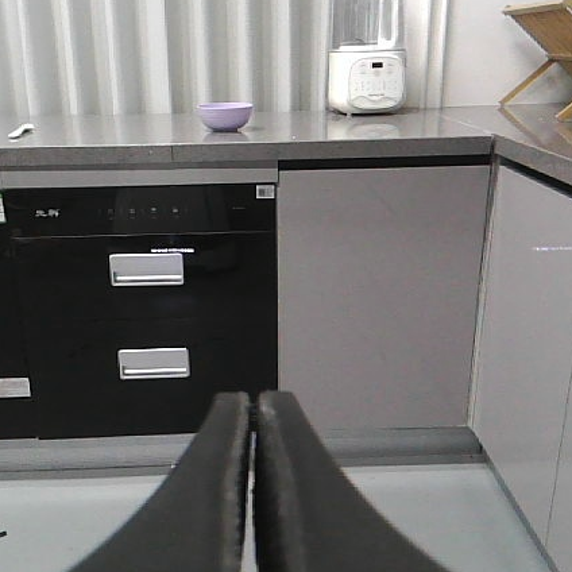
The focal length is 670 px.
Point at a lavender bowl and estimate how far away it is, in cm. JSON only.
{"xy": [225, 115], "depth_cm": 150.6}
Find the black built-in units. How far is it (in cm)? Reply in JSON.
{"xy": [55, 310], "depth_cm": 151.9}
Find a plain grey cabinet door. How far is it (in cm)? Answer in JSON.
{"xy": [378, 297], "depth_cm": 152.4}
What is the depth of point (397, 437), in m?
1.666
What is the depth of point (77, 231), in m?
1.458
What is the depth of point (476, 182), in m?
1.429
